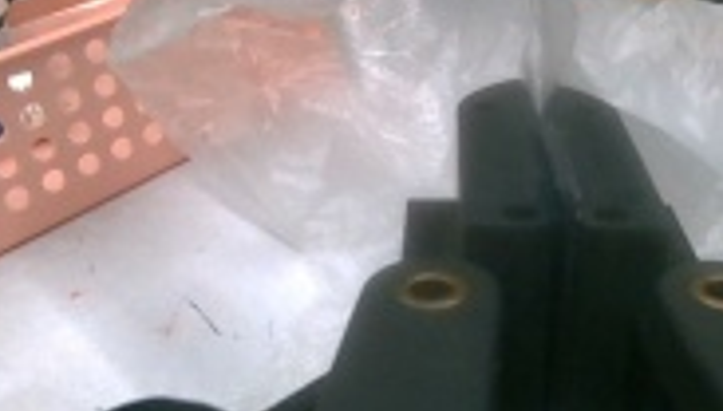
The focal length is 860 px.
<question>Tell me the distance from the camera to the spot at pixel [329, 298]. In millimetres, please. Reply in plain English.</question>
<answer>I'd say 318 mm.</answer>
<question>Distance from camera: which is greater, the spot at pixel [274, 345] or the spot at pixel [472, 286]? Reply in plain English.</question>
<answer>It would be the spot at pixel [274, 345].</answer>
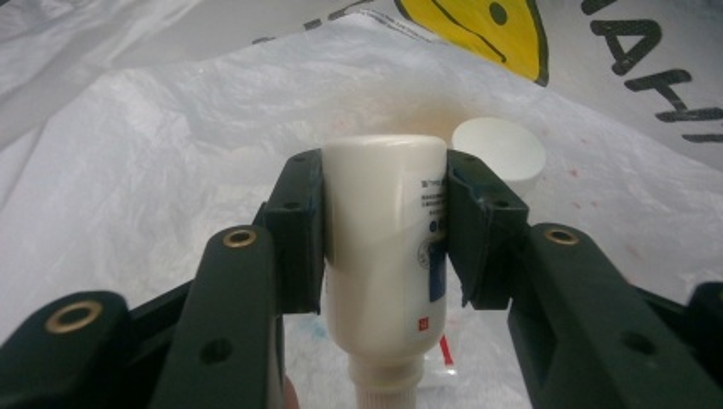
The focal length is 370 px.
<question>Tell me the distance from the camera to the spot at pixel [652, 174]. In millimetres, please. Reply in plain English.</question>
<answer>I'd say 227 mm.</answer>
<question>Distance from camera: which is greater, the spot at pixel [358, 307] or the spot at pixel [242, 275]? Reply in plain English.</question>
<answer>It would be the spot at pixel [358, 307].</answer>
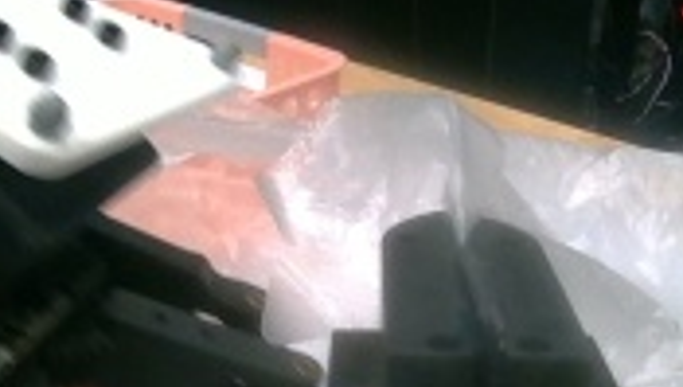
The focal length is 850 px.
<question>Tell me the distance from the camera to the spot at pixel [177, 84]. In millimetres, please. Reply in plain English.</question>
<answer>I'd say 144 mm.</answer>
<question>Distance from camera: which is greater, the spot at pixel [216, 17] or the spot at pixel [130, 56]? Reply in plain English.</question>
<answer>It would be the spot at pixel [216, 17].</answer>
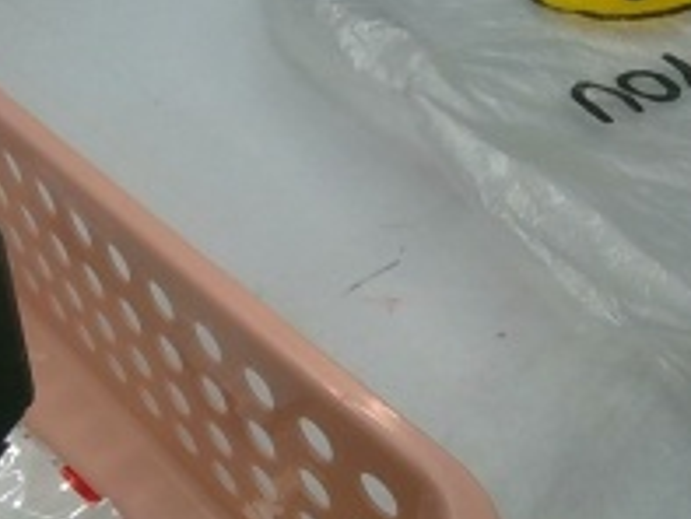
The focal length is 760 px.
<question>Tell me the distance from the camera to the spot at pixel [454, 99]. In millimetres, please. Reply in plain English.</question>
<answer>I'd say 326 mm.</answer>
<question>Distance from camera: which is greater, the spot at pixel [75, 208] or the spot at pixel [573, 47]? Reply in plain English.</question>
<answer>It would be the spot at pixel [573, 47].</answer>
